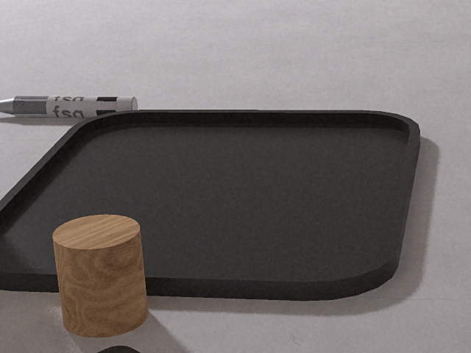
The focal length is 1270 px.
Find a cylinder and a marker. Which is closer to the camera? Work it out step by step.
Cylinder: at (101, 275), depth ≈ 68.4 cm
Marker: at (66, 106), depth ≈ 106.5 cm
Depths: 68.4 < 106.5
Closer to the camera: cylinder
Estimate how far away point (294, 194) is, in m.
0.87
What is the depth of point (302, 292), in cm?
72.2
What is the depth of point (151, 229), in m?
0.83
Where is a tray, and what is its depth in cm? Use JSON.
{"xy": [226, 200], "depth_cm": 86.8}
